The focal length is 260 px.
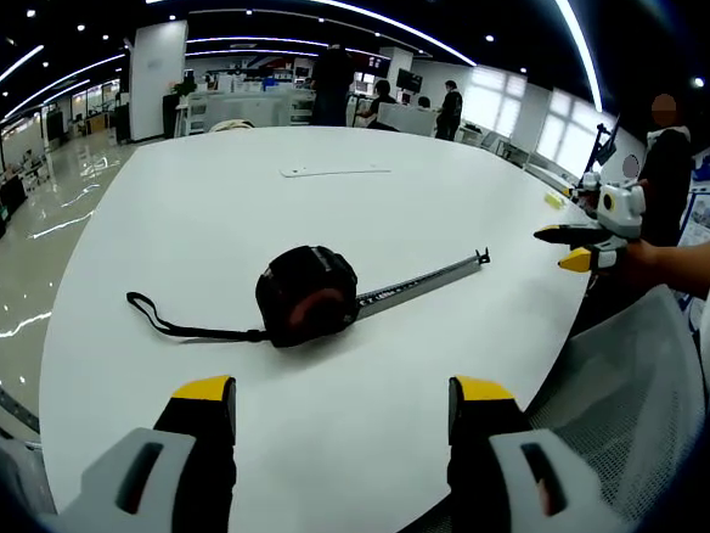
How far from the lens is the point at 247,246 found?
1.045 feet

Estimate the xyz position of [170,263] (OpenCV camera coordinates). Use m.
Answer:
(-0.234, -0.003, 0.265)

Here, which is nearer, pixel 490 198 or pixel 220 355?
pixel 220 355

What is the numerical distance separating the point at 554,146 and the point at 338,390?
233.34 inches

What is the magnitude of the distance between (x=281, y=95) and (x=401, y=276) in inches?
47.52

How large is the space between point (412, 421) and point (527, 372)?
159 mm

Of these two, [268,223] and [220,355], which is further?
[268,223]

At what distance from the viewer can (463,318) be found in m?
0.29

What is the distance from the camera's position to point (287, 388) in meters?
0.19

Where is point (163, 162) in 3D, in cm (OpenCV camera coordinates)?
(-53.6, -28.9, 52.6)

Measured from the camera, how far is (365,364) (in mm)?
222

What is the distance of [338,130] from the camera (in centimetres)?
102.6

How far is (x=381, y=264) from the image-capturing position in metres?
0.34

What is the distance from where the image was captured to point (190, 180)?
0.45 metres

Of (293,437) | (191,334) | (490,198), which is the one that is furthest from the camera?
(490,198)

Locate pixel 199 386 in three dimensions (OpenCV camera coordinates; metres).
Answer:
(-0.063, 0.049, 0.082)

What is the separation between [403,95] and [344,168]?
4.36 metres

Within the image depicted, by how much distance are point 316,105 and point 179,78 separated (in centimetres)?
311.5

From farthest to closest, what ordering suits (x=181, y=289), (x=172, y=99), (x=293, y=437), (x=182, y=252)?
(x=172, y=99), (x=182, y=252), (x=181, y=289), (x=293, y=437)

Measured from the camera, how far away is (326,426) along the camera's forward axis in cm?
17.1

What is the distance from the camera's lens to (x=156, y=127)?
3093mm

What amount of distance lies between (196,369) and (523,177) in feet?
5.67

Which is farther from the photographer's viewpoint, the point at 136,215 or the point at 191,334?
the point at 136,215
